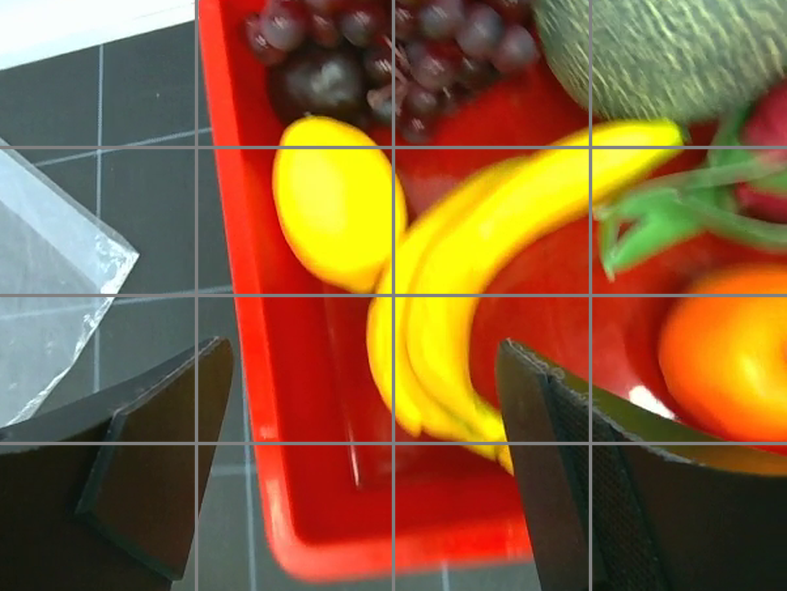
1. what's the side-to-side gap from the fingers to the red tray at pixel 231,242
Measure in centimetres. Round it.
Left: 6cm
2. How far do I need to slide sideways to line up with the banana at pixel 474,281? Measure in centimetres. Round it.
Right: 5cm
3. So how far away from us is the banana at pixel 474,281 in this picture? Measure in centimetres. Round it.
22cm
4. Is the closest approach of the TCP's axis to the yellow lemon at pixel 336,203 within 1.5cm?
No
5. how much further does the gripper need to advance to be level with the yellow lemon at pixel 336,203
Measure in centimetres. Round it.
11cm
